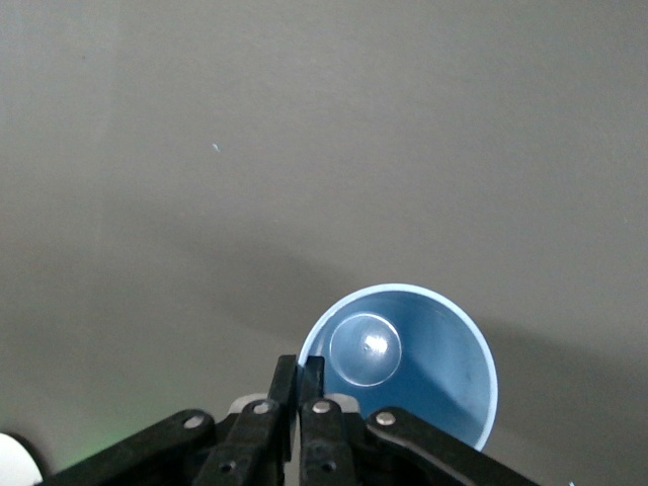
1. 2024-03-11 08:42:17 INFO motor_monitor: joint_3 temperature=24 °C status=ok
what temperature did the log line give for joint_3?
24 °C
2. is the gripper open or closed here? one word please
closed
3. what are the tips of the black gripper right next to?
the rim of a blue cup
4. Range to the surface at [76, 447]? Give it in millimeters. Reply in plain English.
Roughly 499 mm.
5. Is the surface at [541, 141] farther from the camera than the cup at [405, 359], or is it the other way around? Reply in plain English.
The surface at [541, 141], by depth.
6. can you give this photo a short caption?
robot gripper at a blue cup
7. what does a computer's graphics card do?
it handles drawing the images that show up on the screen.
